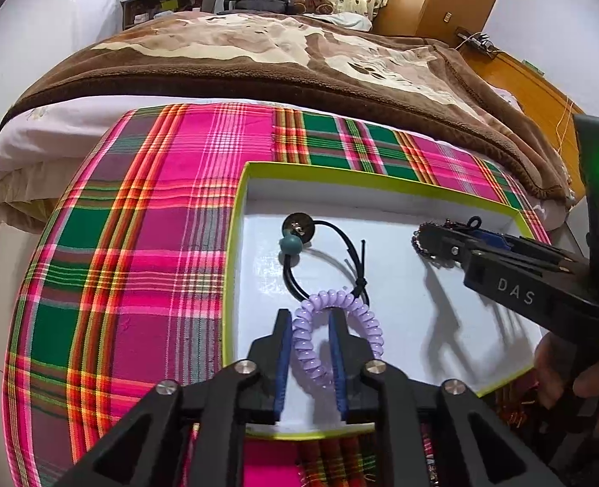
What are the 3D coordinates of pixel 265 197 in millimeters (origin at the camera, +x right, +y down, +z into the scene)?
(-23, -31, 174)

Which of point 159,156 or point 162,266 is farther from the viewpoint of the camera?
point 159,156

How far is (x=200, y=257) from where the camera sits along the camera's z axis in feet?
0.488

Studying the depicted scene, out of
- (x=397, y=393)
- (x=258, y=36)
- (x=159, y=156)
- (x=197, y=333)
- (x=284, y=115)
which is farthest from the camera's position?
(x=258, y=36)

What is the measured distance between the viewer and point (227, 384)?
0.068 meters

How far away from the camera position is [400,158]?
10.00 inches

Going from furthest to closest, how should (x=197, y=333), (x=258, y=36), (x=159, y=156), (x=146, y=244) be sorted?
1. (x=258, y=36)
2. (x=159, y=156)
3. (x=146, y=244)
4. (x=197, y=333)

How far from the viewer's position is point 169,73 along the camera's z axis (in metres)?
0.318

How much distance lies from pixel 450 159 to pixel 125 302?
36.7 cm

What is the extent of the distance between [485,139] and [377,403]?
0.582 meters

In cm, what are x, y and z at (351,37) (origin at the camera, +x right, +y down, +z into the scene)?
(26.8, -113.2, 108.0)

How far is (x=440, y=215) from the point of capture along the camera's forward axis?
0.204 m

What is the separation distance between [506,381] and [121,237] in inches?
10.19

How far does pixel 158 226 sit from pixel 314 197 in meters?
0.109

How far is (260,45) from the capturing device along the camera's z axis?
1.954ft

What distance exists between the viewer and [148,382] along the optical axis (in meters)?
0.101

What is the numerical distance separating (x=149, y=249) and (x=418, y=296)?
177 millimetres

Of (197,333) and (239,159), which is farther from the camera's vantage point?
(239,159)

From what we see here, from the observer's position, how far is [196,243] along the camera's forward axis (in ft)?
0.504

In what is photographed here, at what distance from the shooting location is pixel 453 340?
0.145m

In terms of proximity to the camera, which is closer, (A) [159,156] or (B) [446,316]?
(B) [446,316]

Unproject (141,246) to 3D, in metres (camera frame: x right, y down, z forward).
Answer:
(-0.100, 0.001, 0.144)

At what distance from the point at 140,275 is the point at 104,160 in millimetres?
130
